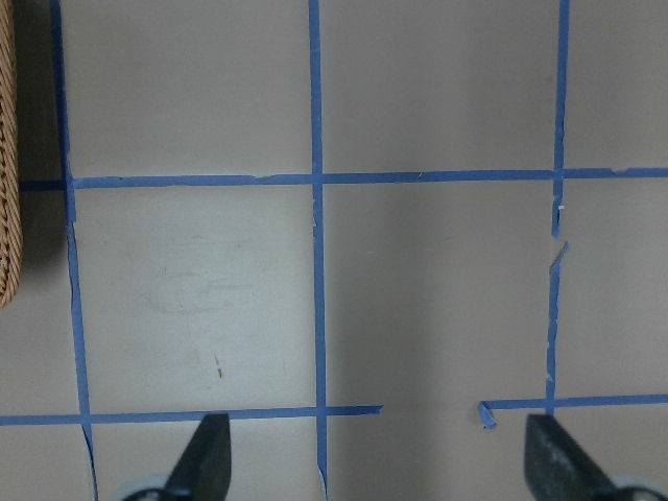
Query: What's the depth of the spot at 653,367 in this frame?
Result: That's 512 mm.
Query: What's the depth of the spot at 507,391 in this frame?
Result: That's 508 mm.
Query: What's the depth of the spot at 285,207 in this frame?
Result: That's 477 mm.
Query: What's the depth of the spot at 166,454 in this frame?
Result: That's 502 mm.
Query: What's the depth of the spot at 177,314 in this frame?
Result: That's 485 mm.
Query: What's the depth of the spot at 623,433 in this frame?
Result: That's 520 mm.
